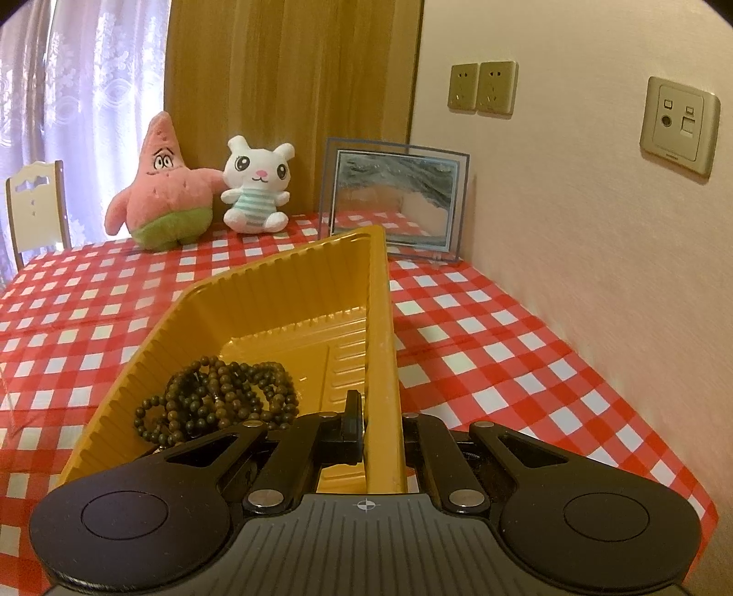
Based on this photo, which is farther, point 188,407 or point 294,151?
point 294,151

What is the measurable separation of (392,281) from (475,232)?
0.581 feet

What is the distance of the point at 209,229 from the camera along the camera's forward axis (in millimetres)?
599

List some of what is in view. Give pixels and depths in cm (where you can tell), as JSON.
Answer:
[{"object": "white rabbit plush", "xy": [257, 188], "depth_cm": 54.0}, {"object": "bead strings", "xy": [216, 399]}, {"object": "yellow tray", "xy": [293, 284], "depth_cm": 28.7}, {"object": "pink star plush", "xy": [161, 188], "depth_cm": 45.5}]

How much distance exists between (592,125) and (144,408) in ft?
1.62

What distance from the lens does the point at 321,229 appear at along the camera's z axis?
1.670ft

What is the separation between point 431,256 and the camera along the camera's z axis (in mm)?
521

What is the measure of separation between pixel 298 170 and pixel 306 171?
0.058 feet

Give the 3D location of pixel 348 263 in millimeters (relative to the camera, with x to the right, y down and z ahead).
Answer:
(-14, -43, 276)

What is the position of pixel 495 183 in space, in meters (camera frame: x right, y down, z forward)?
(0.194, -0.199, 0.460)

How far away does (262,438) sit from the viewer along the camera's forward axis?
0.08 metres

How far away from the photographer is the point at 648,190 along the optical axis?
0.23 meters

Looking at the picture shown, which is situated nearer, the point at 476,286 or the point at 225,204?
the point at 476,286

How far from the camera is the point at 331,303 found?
29.2 centimetres

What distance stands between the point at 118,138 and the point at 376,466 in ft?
5.33

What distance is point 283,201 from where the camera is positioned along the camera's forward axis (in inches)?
22.88

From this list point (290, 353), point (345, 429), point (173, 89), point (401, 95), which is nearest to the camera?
point (345, 429)

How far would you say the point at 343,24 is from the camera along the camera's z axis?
48.7cm
